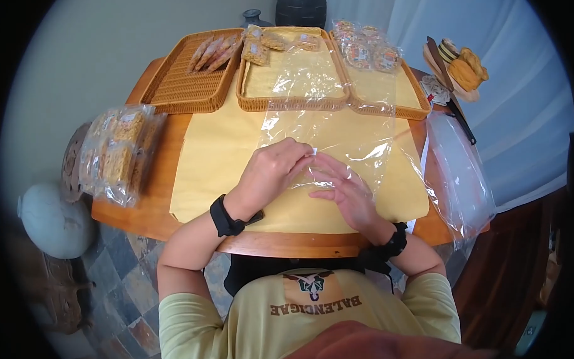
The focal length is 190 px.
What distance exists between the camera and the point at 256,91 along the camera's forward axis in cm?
40.5

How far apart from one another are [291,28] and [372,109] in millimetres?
377

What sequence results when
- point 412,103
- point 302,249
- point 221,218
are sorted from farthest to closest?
1. point 412,103
2. point 302,249
3. point 221,218

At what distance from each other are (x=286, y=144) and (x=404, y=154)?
296 millimetres

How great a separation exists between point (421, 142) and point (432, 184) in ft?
0.364

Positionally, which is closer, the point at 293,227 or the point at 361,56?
the point at 293,227

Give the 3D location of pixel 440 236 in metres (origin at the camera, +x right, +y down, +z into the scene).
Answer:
(0.342, 0.130, 0.311)

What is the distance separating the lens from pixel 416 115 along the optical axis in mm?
384

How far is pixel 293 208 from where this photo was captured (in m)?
0.340

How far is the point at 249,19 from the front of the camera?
920 millimetres

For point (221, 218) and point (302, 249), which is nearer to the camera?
point (221, 218)

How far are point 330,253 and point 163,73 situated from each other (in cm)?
65.9

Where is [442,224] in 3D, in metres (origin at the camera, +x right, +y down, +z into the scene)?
(0.357, 0.105, 0.324)

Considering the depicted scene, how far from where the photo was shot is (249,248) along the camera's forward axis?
0.317m

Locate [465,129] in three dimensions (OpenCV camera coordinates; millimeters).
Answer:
(577, -157, 398)

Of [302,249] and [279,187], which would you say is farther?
[302,249]

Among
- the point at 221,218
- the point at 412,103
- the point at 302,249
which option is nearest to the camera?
the point at 221,218

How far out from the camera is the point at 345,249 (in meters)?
0.319

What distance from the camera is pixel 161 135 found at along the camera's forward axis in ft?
1.245

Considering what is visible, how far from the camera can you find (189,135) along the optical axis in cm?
36.3

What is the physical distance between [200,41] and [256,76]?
1.058ft

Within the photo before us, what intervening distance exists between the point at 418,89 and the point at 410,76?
0.054m

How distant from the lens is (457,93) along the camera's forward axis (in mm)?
304
